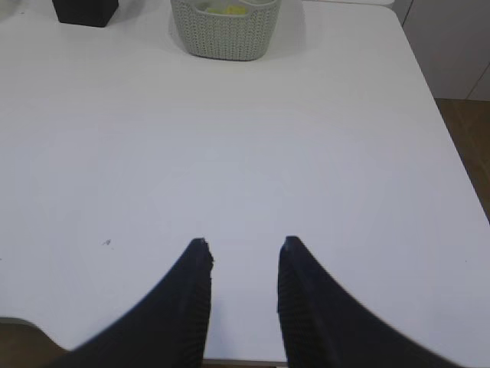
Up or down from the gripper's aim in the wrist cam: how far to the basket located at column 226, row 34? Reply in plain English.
Moving 0.027 m up aligns it.
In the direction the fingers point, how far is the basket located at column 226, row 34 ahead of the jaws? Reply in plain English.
It's 0.442 m.
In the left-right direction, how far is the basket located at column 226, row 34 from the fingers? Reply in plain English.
0.014 m left, approximately.
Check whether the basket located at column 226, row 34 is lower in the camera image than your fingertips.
No.
